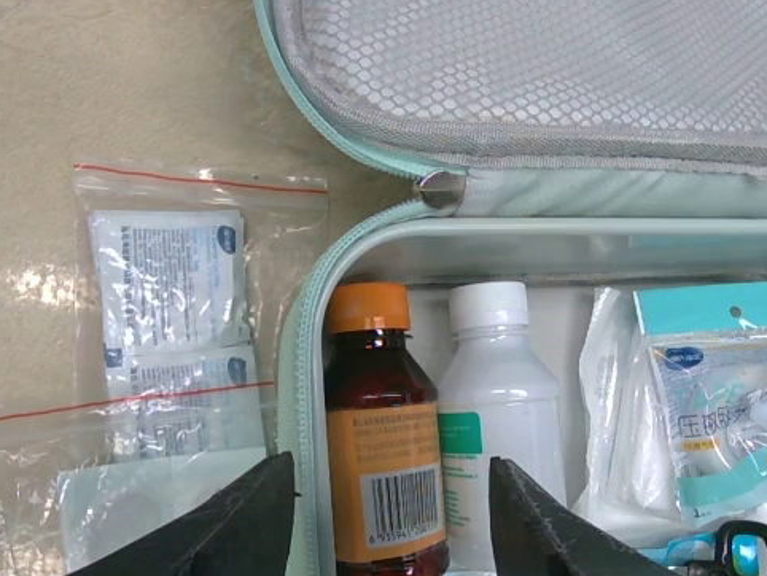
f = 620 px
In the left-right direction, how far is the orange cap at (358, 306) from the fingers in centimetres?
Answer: 1.3 to the left
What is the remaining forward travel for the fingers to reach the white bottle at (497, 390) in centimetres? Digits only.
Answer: 5.3
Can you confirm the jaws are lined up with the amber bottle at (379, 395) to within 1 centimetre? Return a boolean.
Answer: False
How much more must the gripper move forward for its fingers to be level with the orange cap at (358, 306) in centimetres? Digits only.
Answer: 7.1
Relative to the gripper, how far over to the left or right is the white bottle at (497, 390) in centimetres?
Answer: 3.3 to the right
